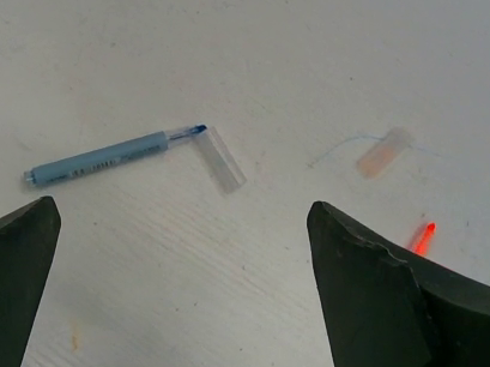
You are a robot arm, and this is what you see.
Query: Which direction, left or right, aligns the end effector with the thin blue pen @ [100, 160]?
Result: Going by the photo, left.
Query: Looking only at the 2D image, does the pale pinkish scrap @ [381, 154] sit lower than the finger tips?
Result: No.
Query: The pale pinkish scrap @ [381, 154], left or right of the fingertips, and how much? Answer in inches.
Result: 4.7 inches right, approximately.
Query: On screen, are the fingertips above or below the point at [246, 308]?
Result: In the photo, the fingertips are above the point at [246, 308].
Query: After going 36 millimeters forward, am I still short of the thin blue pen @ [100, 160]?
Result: yes
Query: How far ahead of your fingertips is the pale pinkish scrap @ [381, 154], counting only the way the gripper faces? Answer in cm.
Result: The pale pinkish scrap @ [381, 154] is 11.0 centimeters ahead.
